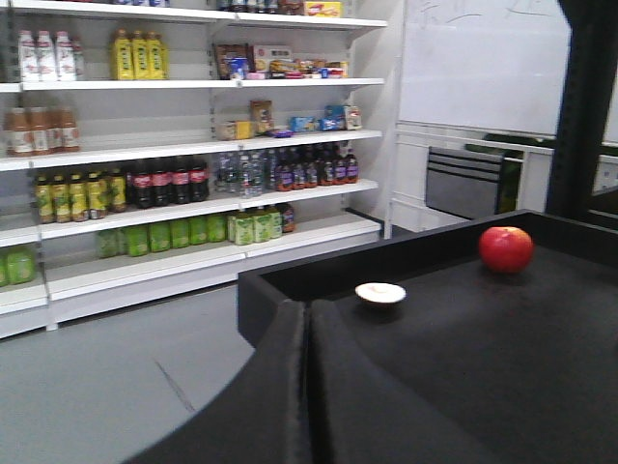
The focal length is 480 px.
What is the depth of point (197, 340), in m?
2.016
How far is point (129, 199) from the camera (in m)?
2.422
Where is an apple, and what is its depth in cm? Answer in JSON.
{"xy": [506, 248], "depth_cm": 87.9}
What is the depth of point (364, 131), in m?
2.884
